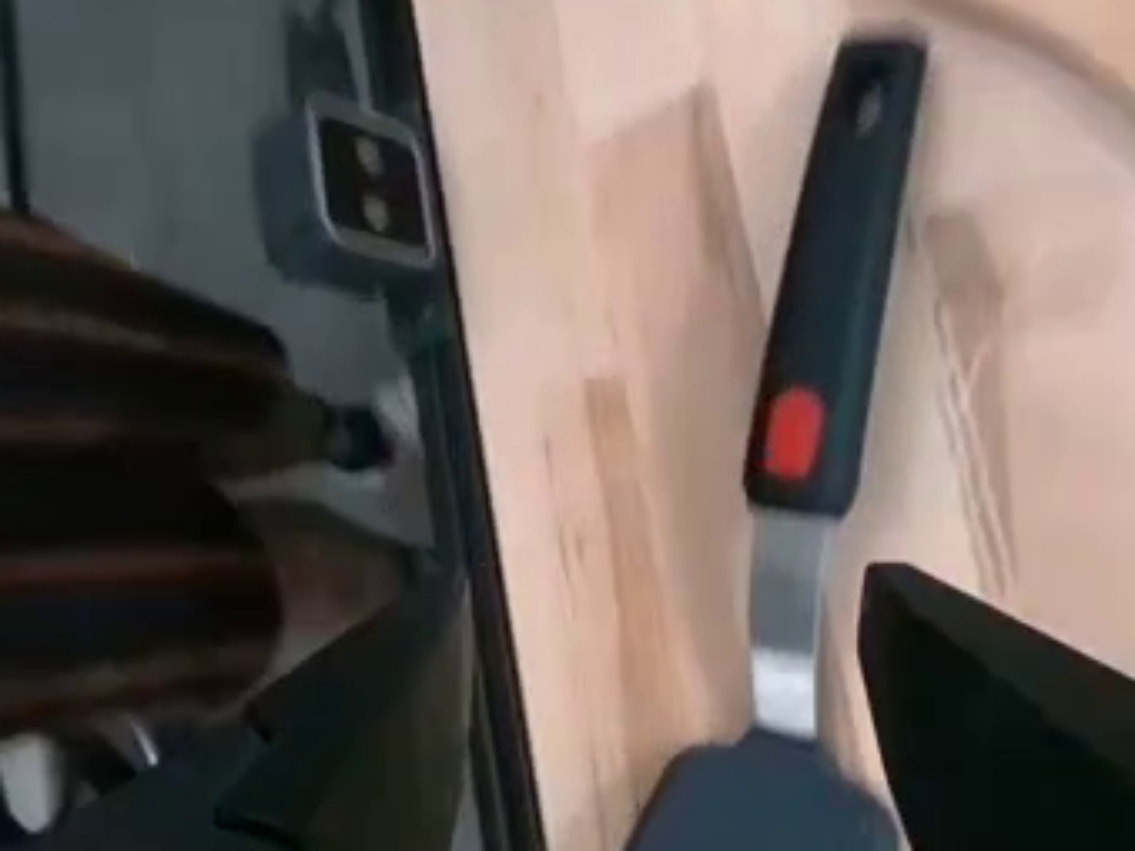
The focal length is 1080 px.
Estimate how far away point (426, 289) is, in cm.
33.7
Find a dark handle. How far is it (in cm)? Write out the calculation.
Location: (808, 403)
Opposite edges: (795, 507), (872, 38)
Size in pixels = √((872 - 795)² + (507 - 38)²) = 475 px
Actual size ≈ 11.5 cm
Depth = focal length × actual size / size in pixels = 1080 × 11.5 / 475 = 26.1 cm
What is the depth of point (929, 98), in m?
0.26
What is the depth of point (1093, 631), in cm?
23.5
